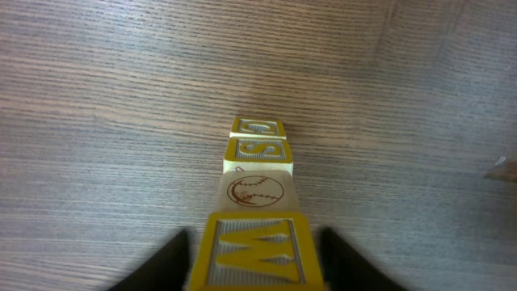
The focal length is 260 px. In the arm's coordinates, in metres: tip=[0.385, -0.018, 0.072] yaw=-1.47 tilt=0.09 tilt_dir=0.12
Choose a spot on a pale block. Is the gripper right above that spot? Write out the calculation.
Pale block: pixel (250, 128)
Where the gripper would land: (257, 151)
Offset right in the image ~ -0.004 m
Offset up in the image ~ 0.022 m
Image right, in the arm's axes = (cos(yaw), sin(yaw)) = (cos(-1.47), sin(-1.47)) = (0.101, -0.995)
Image up, in the arm's axes = (-sin(yaw), cos(yaw)) = (0.995, 0.101)
Move = offset right * image right + offset up * image up = -0.004 * (0.101, -0.995) + 0.022 * (0.995, 0.101) = (0.021, 0.006) m
Target = tip + move = (0.385, -0.018) + (0.021, 0.006) = (0.406, -0.012) m
Length of the move = sqrt(0.021**2 + 0.006**2) = 0.022 m
Lined up (within 0.02 m)? 0.022 >= 0.02, so no
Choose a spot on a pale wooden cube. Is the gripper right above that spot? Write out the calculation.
Pale wooden cube: pixel (254, 190)
Where the gripper would land: (257, 151)
Offset right in the image ~ 0.000 m
Offset up in the image ~ 0.016 m (measured in the arm's xy plane; from this camera angle, the point appears below the landing spot)
Image right, in the arm's axes = (cos(yaw), sin(yaw)) = (cos(-1.47), sin(-1.47)) = (0.101, -0.995)
Image up, in the arm's axes = (-sin(yaw), cos(yaw)) = (0.995, 0.101)
Move = offset right * image right + offset up * image up = 0.000 * (0.101, -0.995) + 0.016 * (0.995, 0.101) = (0.016, 0.002) m
Target = tip + move = (0.385, -0.018) + (0.016, 0.002) = (0.401, -0.016) m
Length of the move = sqrt(0.016**2 + 0.002**2) = 0.016 m
Lined up (within 0.02 m)? 0.016 < 0.02, so yes
